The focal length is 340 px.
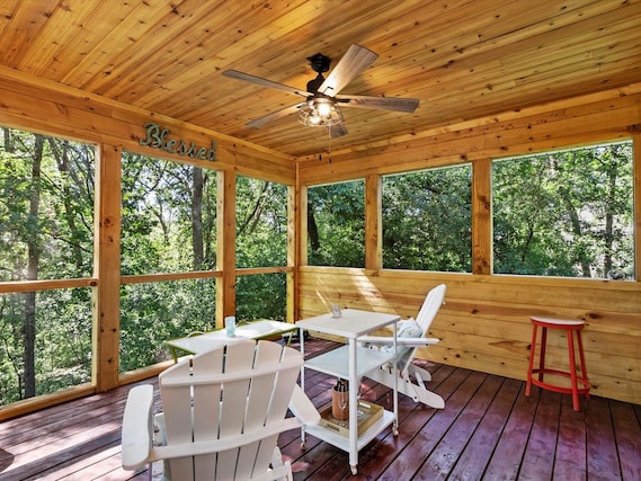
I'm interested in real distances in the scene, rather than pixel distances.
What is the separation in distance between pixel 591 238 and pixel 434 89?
2051 millimetres

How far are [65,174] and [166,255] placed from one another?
4.82 ft

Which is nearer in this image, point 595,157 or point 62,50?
point 62,50

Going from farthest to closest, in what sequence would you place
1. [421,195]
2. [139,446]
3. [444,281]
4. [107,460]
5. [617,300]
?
1. [421,195]
2. [444,281]
3. [617,300]
4. [107,460]
5. [139,446]

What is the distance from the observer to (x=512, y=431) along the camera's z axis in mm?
2421

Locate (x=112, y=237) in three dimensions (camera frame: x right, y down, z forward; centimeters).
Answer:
(-199, -3, 326)

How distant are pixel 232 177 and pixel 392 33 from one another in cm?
272

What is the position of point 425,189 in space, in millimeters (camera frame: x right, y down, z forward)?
(1439, -698, 4643)

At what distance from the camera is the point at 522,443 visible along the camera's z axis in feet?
7.48

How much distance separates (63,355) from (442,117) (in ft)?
15.4

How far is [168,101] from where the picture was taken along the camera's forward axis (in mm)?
3301

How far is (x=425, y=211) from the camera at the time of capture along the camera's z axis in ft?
15.1

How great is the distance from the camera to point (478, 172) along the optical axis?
3.67m

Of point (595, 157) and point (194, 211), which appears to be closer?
point (595, 157)

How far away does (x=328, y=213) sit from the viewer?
5362 millimetres

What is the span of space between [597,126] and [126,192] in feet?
17.3

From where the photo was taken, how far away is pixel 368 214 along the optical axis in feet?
14.9

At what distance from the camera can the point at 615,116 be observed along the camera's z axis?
2973 millimetres

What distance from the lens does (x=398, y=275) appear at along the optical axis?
167 inches

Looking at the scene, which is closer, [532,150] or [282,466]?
[282,466]

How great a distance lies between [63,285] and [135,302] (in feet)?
3.68

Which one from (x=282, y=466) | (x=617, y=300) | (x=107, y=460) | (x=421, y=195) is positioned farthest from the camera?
(x=421, y=195)

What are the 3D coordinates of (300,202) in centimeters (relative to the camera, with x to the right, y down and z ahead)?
(-31, -60, 528)
